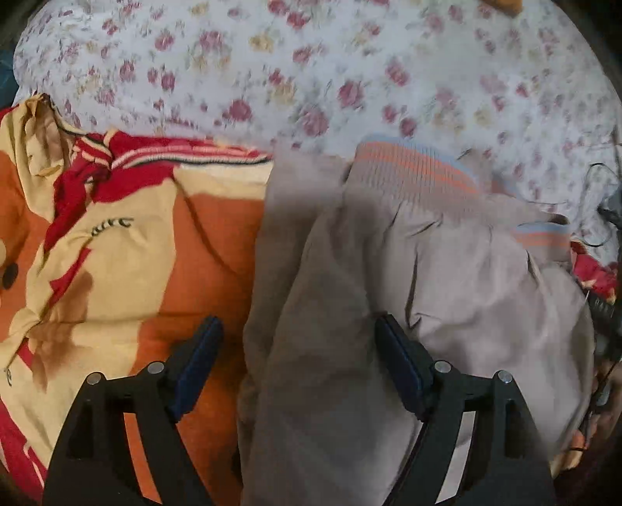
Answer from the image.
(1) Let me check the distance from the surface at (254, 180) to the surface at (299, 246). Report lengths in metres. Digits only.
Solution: 0.105
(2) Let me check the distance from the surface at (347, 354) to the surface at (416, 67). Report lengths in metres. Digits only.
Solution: 0.275
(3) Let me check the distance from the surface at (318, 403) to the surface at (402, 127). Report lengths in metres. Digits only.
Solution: 0.252
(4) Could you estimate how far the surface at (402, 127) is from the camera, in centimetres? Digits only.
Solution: 20.9
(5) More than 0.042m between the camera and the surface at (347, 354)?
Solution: yep
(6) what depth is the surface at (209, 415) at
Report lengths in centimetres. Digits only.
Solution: 10.2
